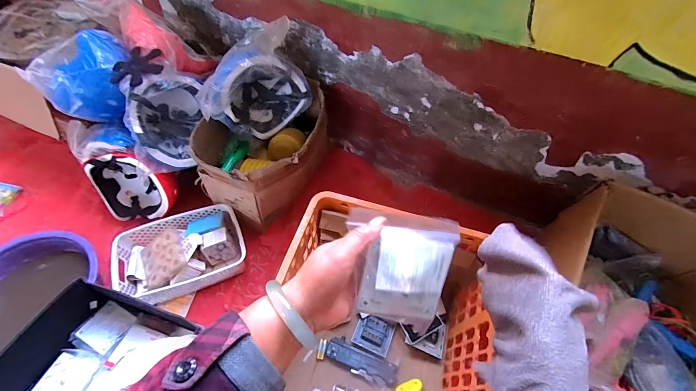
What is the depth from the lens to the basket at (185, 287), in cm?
80.9
